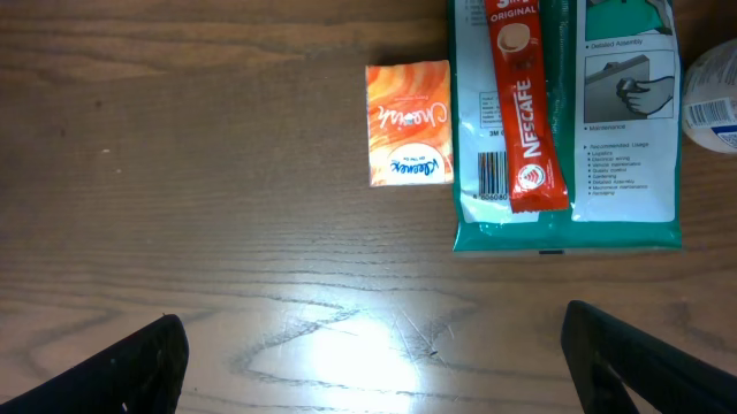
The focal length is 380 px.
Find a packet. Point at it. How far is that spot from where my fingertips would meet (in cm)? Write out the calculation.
Where the fingertips would meet: pixel (364, 342), depth ≈ 9.5 cm
Packet: pixel (538, 194), depth ≈ 22.6 cm
Ahead = object depth - fingertip depth = 22.6 - 9.5 = 13.1 cm
Right of the fingertips ≈ 10.5 cm
Down from the fingertips ≈ -4.1 cm
Total distance = √(ahead² + right² + down²) = √(13.1² + 10.5² + (-4.1)²) = 17.3 cm
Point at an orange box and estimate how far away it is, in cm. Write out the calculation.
Pixel: (408, 87)
Edge pixels: (407, 64), (411, 184)
Apparent size = √((411 - 407)² + (184 - 64)²) = 120 px
Real size ≈ 7.1 cm
Distance from the camera = focal length · real size / apparent size = 380 · 7.1 / 120 = 22.5 cm
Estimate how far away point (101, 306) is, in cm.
29.7
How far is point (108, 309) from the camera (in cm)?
29.7
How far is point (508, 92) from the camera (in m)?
0.225
